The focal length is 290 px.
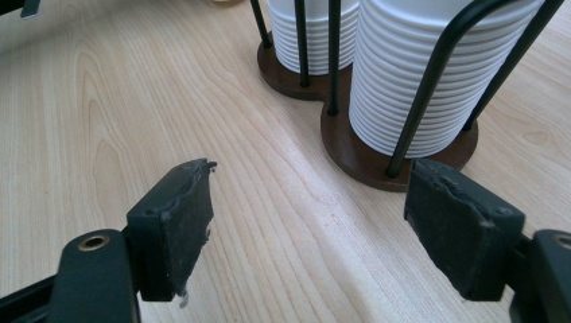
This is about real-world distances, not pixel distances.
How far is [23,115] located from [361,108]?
1.057 feet

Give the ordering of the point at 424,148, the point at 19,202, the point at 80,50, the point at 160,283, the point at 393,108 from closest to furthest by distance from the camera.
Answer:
the point at 160,283 < the point at 393,108 < the point at 424,148 < the point at 19,202 < the point at 80,50

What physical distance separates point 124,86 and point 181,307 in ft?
0.72

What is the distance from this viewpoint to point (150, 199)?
0.07m

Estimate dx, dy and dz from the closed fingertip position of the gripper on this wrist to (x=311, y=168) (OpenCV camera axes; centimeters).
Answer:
(1.0, -0.1, 9.8)

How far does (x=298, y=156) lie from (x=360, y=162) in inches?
1.80

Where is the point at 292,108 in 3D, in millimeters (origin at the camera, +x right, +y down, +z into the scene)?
(7, -44, 243)

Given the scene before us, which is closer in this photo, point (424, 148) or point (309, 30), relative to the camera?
point (424, 148)

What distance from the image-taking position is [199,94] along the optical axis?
0.27 metres

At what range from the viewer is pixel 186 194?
0.260 ft

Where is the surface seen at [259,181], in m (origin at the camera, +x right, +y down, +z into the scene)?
(-0.018, 0.014, 0.211)

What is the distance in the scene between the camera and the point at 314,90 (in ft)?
0.77

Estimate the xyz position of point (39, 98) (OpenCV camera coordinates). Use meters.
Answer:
(-0.250, -0.064, 0.296)

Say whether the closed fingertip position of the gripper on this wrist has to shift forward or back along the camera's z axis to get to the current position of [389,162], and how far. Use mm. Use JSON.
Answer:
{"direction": "forward", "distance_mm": 67}

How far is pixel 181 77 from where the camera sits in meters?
0.28

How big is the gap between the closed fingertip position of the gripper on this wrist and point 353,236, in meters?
0.09

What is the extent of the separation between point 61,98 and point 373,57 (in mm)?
306

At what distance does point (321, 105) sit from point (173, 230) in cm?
19.0

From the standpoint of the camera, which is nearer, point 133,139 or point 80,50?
point 133,139

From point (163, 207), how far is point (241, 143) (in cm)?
16.3

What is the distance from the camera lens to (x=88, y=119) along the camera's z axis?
0.27 m

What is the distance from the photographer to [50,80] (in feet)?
1.02

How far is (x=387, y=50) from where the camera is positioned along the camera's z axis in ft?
0.45

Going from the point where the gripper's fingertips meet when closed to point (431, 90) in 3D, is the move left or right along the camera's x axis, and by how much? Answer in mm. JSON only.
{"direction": "right", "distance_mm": 51}

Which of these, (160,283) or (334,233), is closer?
(160,283)

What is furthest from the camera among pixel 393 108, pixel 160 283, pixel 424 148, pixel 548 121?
pixel 548 121

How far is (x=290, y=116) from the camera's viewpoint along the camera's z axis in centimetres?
23.9
